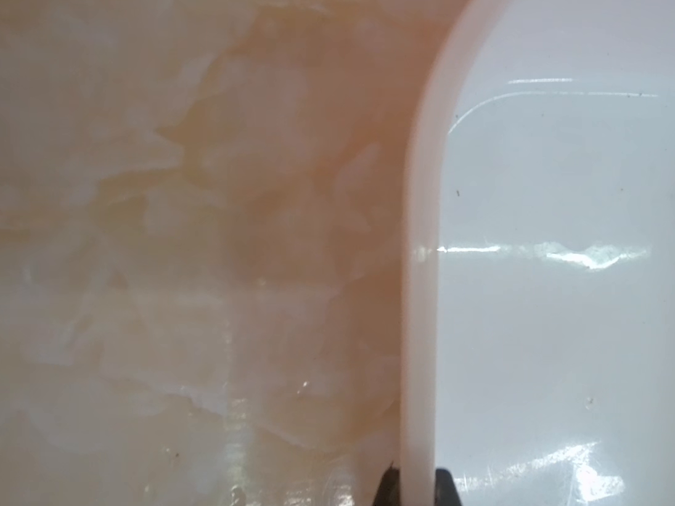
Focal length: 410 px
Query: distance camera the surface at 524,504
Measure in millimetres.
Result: 150 mm
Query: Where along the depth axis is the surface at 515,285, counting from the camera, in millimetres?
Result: 135 mm
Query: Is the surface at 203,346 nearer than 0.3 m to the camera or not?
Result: yes
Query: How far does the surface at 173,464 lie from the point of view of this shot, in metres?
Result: 0.14 m
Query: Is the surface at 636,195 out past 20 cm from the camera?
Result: no
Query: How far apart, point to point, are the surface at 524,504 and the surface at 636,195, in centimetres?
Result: 12 cm
